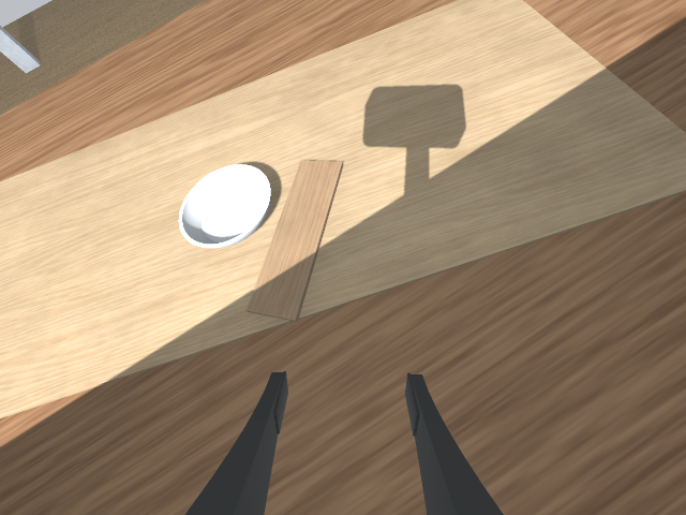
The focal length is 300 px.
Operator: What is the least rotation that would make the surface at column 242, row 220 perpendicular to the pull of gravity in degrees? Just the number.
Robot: 0
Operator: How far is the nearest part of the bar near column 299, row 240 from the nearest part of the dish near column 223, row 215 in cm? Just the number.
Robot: 1
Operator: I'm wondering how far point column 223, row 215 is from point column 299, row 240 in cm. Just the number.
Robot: 7
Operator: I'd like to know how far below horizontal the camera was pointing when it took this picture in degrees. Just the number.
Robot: 61
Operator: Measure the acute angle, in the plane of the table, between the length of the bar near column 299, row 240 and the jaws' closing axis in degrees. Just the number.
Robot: 77
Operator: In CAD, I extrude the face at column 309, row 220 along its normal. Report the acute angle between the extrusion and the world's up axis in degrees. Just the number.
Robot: 0
